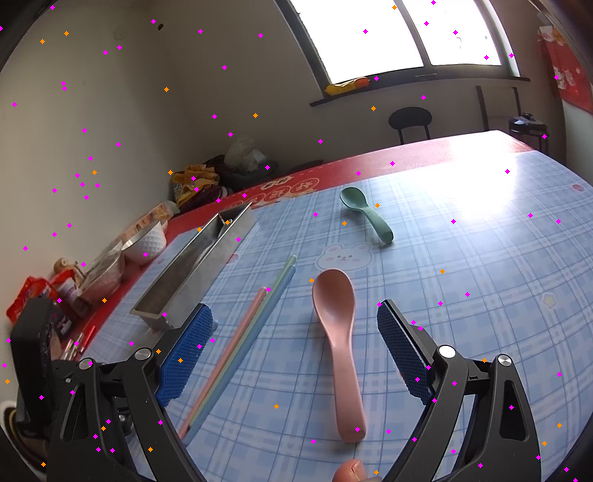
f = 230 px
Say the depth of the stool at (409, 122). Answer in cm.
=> 95.8 cm
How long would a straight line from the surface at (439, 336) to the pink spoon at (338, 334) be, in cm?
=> 7.7 cm
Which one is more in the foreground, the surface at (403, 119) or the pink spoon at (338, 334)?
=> The pink spoon at (338, 334)
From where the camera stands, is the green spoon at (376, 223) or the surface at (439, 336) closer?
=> The surface at (439, 336)
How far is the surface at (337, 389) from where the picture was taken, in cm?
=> 11.8 cm
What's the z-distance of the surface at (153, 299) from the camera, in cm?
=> 29.9 cm
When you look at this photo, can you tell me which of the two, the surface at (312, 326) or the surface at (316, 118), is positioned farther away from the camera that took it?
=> The surface at (316, 118)
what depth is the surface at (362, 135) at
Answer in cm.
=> 114.1 cm
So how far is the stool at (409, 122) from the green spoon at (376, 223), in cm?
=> 107.3 cm
